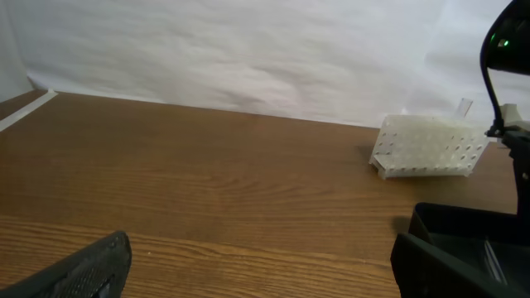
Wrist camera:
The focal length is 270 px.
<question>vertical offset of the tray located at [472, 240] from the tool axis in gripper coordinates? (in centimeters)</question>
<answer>Down 18.3 centimeters</answer>
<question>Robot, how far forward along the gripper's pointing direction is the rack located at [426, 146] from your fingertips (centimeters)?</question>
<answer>~34.0 centimeters</answer>
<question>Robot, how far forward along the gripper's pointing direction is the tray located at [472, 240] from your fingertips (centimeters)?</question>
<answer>~20.0 centimeters</answer>
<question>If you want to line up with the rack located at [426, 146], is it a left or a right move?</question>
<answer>Right</answer>
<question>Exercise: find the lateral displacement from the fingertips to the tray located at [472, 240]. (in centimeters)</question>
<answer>Right 26.2 centimeters</answer>
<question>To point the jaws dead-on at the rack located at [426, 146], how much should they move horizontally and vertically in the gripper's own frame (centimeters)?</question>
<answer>Right 25.4 centimeters, down 11.8 centimeters</answer>
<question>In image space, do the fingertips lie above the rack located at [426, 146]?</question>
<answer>No</answer>
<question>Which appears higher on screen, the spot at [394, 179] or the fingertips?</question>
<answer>The spot at [394, 179]</answer>
